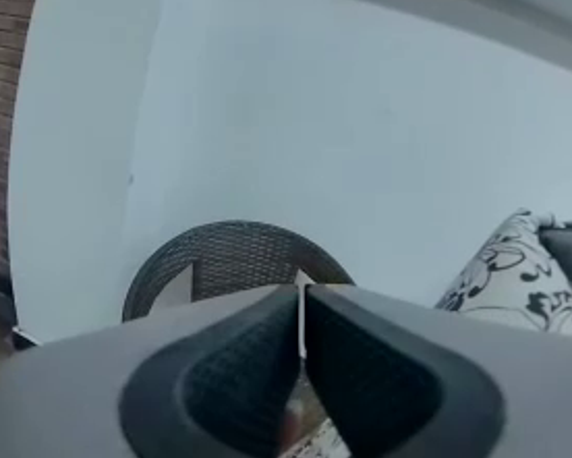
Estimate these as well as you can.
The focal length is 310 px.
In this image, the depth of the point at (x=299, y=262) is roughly 85.2 centimeters.
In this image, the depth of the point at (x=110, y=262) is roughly 77.7 centimeters.
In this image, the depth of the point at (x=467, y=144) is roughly 78.4 centimeters.
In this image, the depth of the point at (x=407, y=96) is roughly 74.4 centimeters.
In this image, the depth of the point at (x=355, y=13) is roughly 66.6 centimeters.
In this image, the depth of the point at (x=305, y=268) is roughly 85.1 centimeters.
